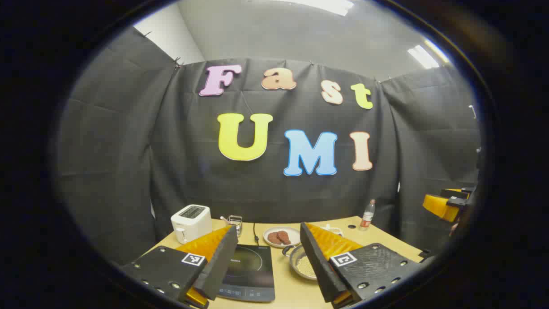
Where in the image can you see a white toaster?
(191, 222)

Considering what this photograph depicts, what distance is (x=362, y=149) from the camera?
961 millimetres

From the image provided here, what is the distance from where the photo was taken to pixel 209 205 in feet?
2.72

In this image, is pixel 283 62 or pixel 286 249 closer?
pixel 286 249

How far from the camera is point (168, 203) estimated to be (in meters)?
0.77

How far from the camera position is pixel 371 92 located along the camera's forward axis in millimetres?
1008

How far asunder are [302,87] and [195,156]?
0.94 meters

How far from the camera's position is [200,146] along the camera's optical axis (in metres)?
0.85

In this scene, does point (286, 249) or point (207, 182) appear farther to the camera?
point (207, 182)

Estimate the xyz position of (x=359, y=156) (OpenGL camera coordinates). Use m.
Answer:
(0.647, -0.014, -0.955)

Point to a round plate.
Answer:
[281, 236]

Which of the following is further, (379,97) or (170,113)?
(379,97)

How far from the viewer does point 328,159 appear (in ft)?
3.06

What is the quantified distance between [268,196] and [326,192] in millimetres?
407

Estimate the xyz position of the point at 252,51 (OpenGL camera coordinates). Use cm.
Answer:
(-22.9, 130.5, -118.1)

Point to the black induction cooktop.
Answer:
[249,271]

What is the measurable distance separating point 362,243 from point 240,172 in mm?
884

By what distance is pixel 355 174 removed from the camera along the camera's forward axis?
0.94 m

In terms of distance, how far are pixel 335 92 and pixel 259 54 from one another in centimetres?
90.8

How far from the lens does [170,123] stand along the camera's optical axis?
2.719 ft
